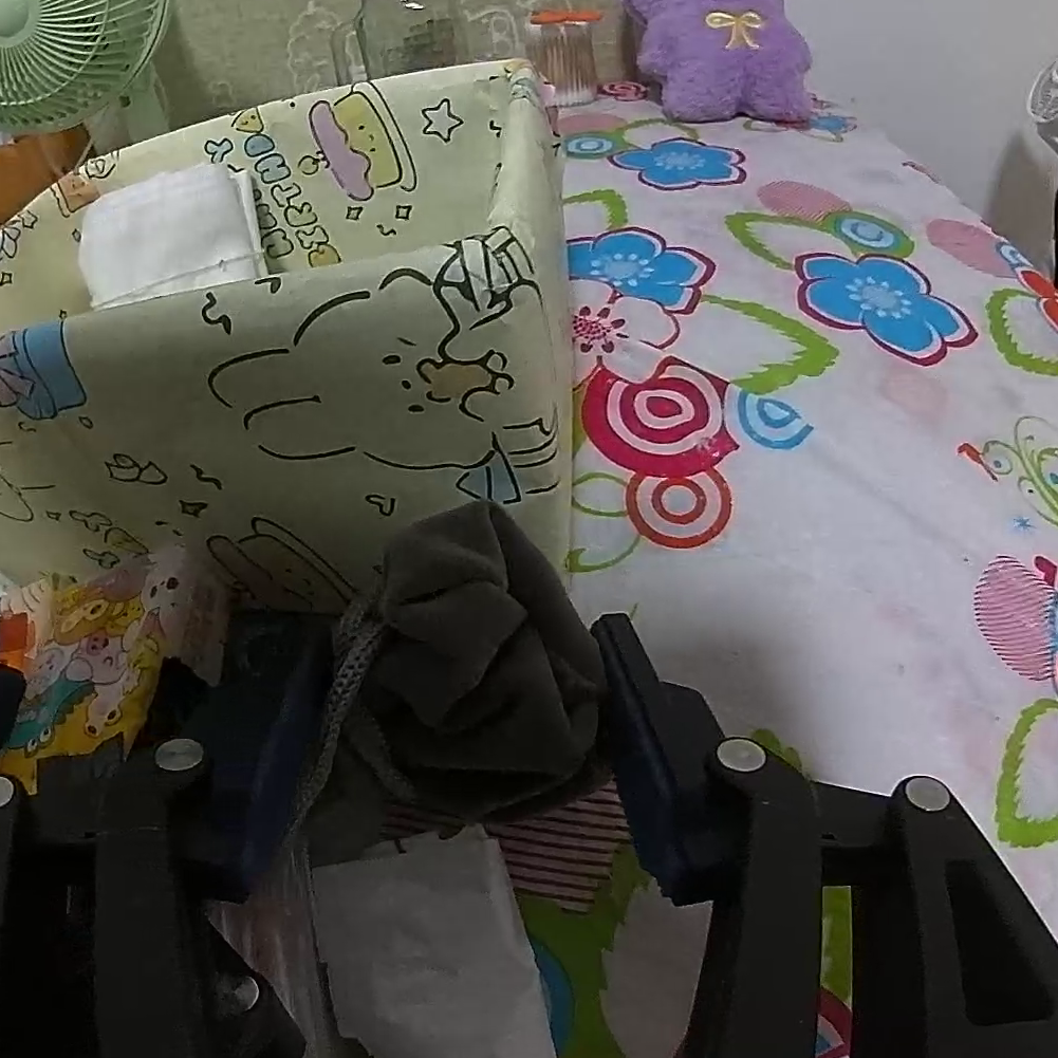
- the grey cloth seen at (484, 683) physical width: 3.7 cm.
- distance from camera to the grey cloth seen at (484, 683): 9.6 cm.
